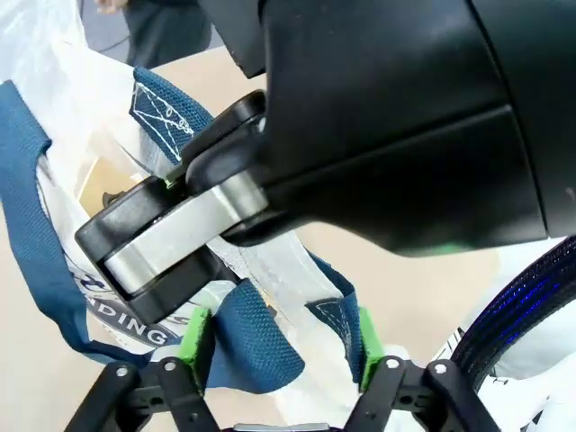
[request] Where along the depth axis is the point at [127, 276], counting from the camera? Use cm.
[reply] About 7.1 cm
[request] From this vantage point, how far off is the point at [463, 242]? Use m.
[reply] About 0.054 m
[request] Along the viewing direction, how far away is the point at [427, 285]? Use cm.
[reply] About 50.9 cm
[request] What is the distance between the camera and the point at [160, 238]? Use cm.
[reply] About 7.1 cm
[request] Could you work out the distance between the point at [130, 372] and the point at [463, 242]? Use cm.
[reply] About 10.3 cm
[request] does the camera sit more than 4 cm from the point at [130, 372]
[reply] Yes
